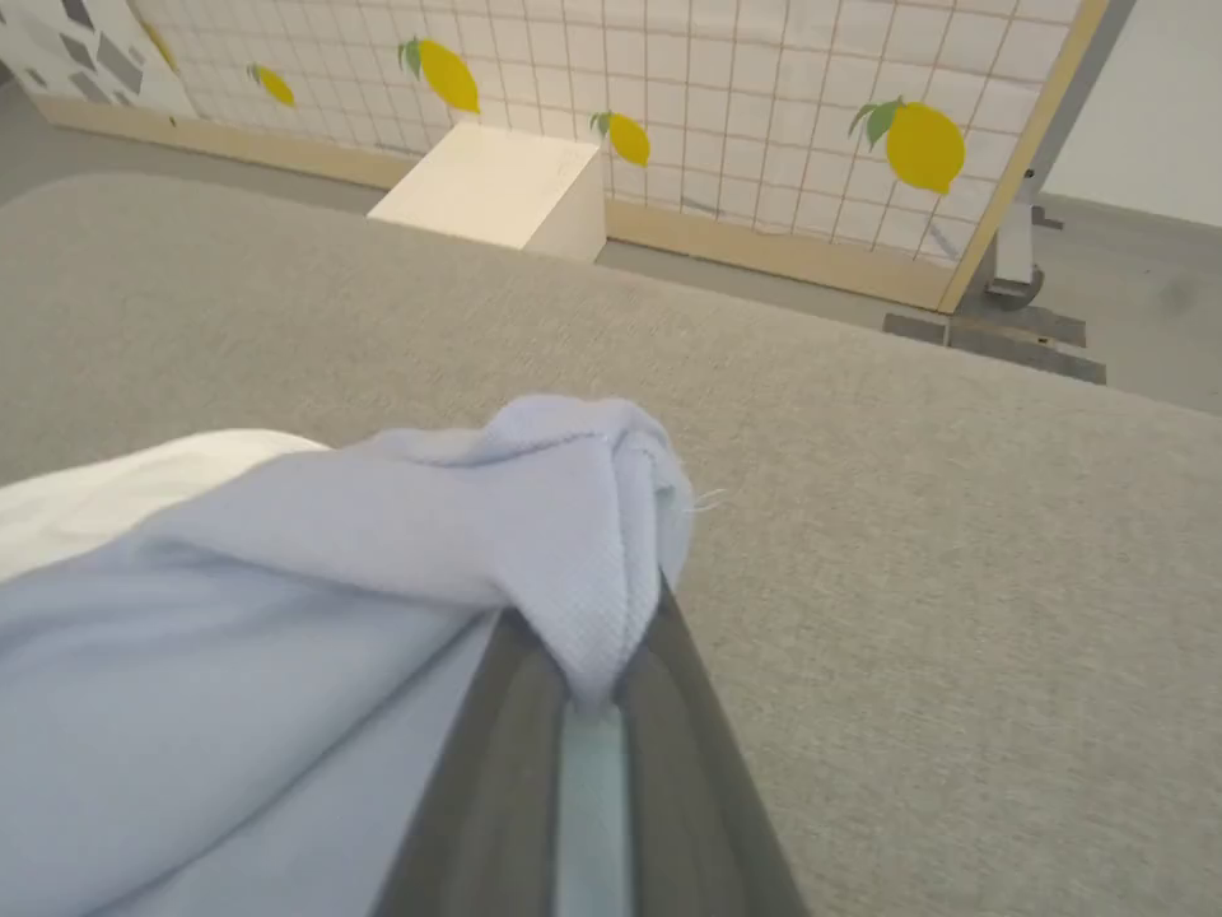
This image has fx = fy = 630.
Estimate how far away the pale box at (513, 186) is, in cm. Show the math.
Actual span: about 26.0 cm
Edges: (412, 168), (605, 203)
Span in the image = sqrt((605 - 412)^2 + (203 - 168)^2) = 196 px
Depth = focal length * actual span / span in the image = 630 * 26.0 / 196 = 83.6 cm
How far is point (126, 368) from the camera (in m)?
0.321
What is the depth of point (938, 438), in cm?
26.6
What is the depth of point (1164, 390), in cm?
69.6
